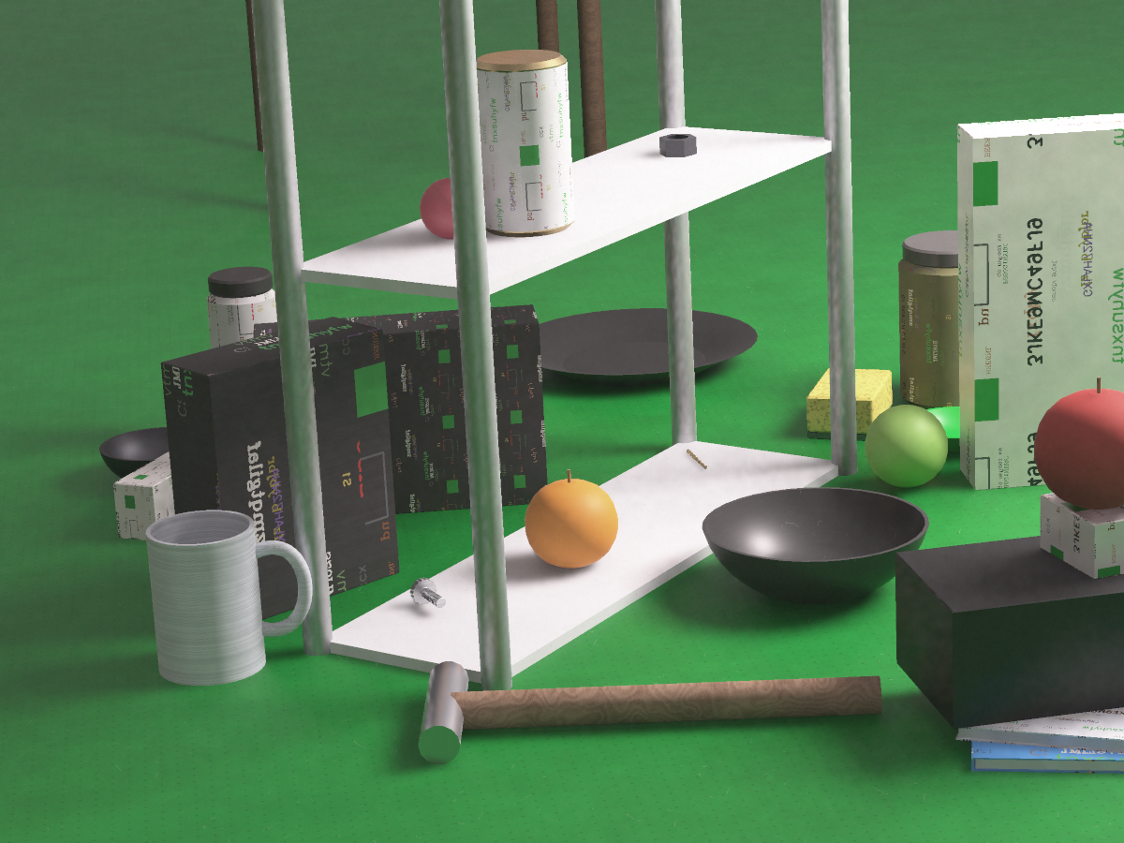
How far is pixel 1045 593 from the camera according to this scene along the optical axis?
1.787 metres

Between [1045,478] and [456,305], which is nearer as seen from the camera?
[1045,478]

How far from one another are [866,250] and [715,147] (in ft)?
2.766

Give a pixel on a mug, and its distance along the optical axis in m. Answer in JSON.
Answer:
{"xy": [214, 596], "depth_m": 1.951}

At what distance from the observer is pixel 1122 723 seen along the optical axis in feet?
5.851

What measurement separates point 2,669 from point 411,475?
41.1 centimetres

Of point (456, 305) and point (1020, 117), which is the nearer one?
point (456, 305)

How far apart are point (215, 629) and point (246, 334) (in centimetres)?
55.1

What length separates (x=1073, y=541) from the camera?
1822mm

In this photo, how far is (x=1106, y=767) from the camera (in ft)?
5.770

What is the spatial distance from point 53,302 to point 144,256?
0.205 meters

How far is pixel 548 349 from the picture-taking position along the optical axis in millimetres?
2714

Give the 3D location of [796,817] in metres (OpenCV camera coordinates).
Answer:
(0.141, 0.238, 1.719)

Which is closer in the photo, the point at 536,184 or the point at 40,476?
the point at 536,184

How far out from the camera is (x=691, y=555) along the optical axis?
7.051ft

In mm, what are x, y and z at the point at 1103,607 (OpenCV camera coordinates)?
(339, 116, 1784)

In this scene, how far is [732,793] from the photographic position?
175.6 centimetres

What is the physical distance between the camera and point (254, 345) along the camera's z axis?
2.085 meters
